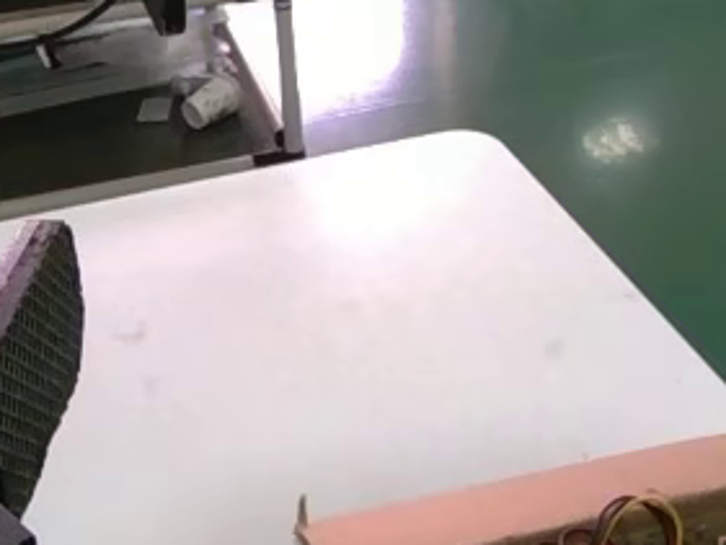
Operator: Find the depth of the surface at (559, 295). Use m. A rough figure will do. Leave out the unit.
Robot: 0.99
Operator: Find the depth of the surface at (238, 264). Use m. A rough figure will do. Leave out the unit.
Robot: 1.04
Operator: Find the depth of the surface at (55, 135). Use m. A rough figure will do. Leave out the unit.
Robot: 1.82
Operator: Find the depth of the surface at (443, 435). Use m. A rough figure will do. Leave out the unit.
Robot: 0.86
